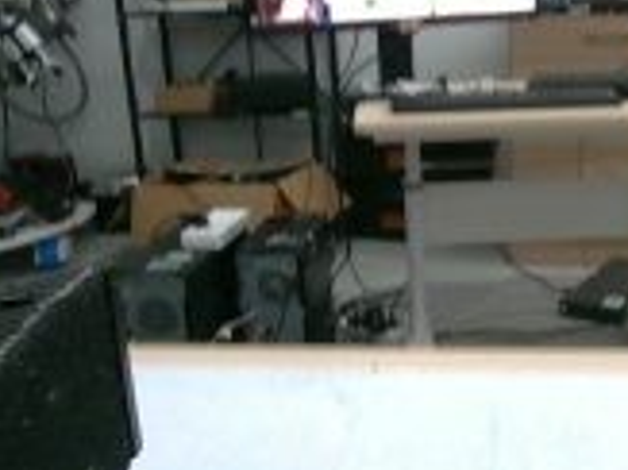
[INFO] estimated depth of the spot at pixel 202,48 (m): 3.64
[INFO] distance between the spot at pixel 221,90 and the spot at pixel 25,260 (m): 0.95
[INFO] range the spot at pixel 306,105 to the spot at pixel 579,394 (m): 2.94
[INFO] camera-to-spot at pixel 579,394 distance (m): 0.44
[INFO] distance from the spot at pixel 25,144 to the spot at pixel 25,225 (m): 0.78
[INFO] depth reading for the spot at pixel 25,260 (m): 3.16
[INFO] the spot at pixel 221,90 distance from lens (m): 3.34
